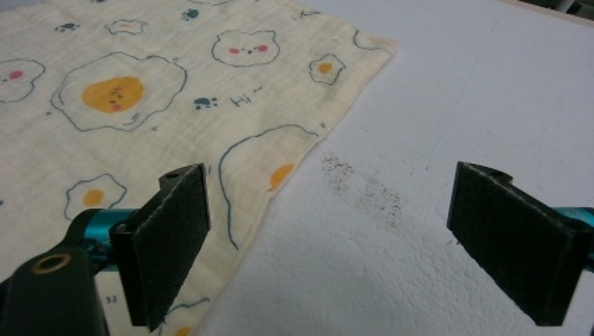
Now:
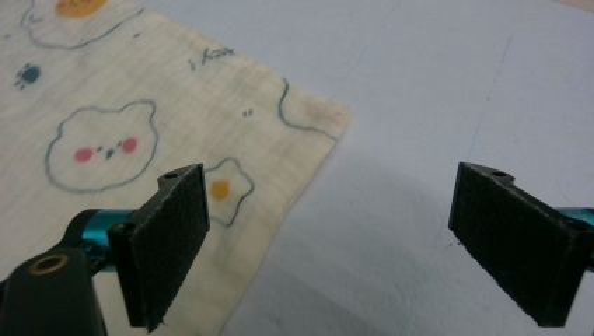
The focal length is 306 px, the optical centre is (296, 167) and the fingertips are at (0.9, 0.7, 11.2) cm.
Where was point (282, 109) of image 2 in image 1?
[355, 40]
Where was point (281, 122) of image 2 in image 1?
[355, 46]
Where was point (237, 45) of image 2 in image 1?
[324, 9]
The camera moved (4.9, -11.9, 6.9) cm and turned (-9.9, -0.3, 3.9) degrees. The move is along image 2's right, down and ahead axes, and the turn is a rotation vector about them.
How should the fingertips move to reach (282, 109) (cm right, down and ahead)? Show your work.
In image 1: (355, 40)
Lens distortion: small
Without the rotation = (355, 40) rotated by (9.9, 0.3, -3.9) degrees = (351, -32)
Disparity in y = -32 - 109 = -141 px
Pixels from centre = -32 - 167 = -199 px
Depth = (focal length * move down - pixels from centre * move ahead) / disparity = (306 * (-11.9) - (-199) * 6.9) / (-141) = (-3641.4 - (-1373.1)) / (-141) = -2268.3 / (-141) = 16.1 cm
Right of the camera = (x - centre x) * depth / focal length = (282 - 296) * 16.1 / 306 = -0.7 cm
Down from the camera = (y - centre y) * depth / focal length = (109 - 167) * 16.1 / 306 = -3.1 cm
From the fingertips = (right, down, depth) - fingertips = (-0.7, -3.1, 16.1) - (0.9, 0.7, 11.2) = (-1.6, -3.8, 4.9) cm
Is that point where the fingertips would close? no
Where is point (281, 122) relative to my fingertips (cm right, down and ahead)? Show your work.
In image 1: (355, 46)
Lens distortion: small
Without the rotation = (355, 46) rotated by (9.9, 0.3, -3.9) degrees = (351, -25)
Disparity in y = -25 - 122 = -147 px
Pixels from centre = -25 - 167 = -192 px
Depth = (focal length * move down - pixels from centre * move ahead) / disparity = (306 * (-11.9) - (-192) * 6.9) / (-147) = (-3641.4 - (-1324.8)) / (-147) = -2316.6 / (-147) = 15.8 cm
Right of the camera = (x - centre x) * depth / focal length = (281 - 296) * 15.8 / 306 = -0.8 cm
Down from the camera = (y - centre y) * depth / focal length = (122 - 167) * 15.8 / 306 = -2.3 cm
From the fingertips = (right, down, depth) - fingertips = (-0.8, -2.3, 15.8) - (0.9, 0.7, 11.2) = (-1.7, -3.0, 4.6) cm
Is that point where the fingertips would close? no
